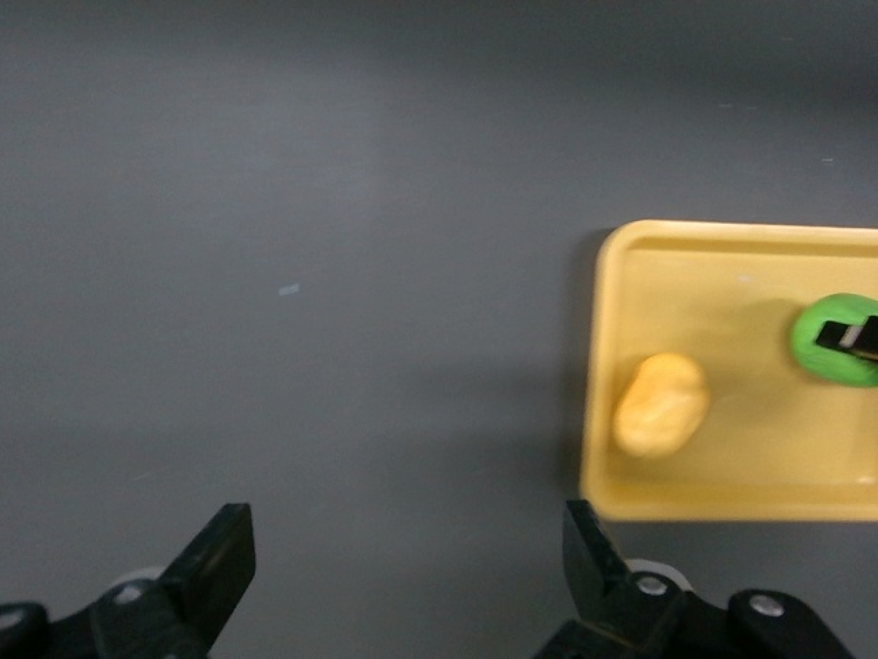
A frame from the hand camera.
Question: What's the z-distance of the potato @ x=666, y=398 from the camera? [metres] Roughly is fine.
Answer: 0.44

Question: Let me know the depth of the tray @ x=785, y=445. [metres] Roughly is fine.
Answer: 0.50

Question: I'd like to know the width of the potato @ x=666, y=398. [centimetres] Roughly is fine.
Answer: 6

